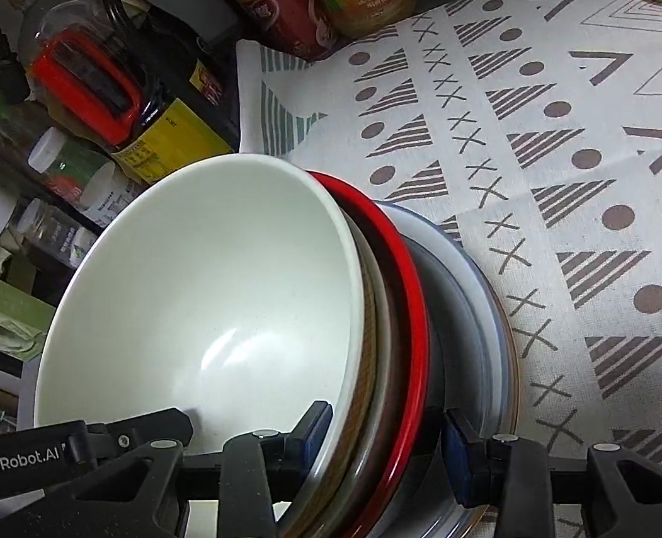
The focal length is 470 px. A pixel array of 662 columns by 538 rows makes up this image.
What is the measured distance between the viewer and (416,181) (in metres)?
0.29

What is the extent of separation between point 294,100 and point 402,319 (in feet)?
1.01

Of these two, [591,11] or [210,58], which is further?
[210,58]

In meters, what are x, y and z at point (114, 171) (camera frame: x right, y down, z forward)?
(-0.196, -0.090, 0.386)

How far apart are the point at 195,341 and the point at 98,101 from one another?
0.21 metres

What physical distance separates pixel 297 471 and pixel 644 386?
0.534ft

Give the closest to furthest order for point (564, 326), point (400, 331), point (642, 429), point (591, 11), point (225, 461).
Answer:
point (225, 461), point (400, 331), point (642, 429), point (564, 326), point (591, 11)

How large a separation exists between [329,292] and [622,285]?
0.465 feet

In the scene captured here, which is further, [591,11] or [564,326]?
[591,11]

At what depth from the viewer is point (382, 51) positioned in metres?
0.37

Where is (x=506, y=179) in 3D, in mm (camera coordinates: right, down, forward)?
(100, -53, 253)

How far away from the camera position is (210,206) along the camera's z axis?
6.78 inches

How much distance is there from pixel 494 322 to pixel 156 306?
0.466ft

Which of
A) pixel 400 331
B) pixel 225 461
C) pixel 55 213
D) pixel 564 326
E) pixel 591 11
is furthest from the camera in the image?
pixel 55 213

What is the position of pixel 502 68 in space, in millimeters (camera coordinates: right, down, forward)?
(117, -144, 296)

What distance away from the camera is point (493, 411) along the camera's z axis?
0.16 metres

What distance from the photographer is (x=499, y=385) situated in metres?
0.16

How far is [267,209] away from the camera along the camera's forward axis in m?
0.16

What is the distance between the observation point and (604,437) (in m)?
0.17

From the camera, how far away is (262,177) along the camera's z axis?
5.90 inches

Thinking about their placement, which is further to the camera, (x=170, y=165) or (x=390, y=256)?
(x=170, y=165)

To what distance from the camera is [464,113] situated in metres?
0.29
